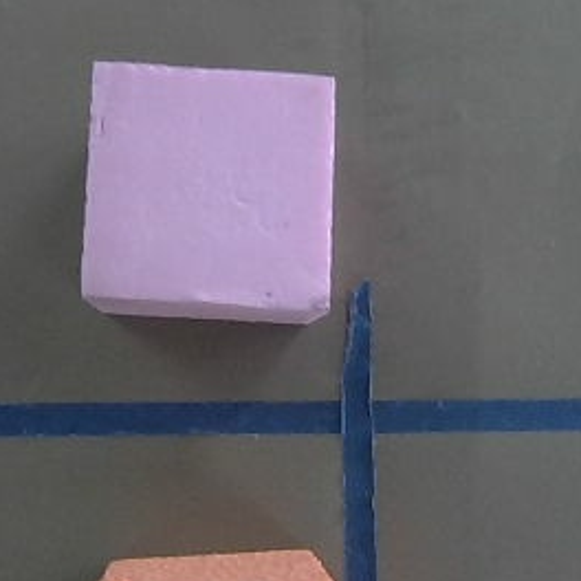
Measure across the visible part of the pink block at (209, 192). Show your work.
True size ≈ 6.1 cm
Edges: (86, 186), (330, 199)
Apparent size = √((330 - 86)² + (199 - 186)²) = 244 px
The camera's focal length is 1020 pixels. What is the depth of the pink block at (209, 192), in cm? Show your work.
Distance = focal length · true size / apparent size = 1020 · 6.1 / 244 = 25.5 cm
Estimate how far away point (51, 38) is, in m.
0.317
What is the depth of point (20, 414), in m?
0.302
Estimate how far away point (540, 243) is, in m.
0.320
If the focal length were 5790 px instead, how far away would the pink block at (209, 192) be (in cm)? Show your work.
Distance = focal length · true size / apparent size = 5790 · 6.1 / 244 = 144.8 cm
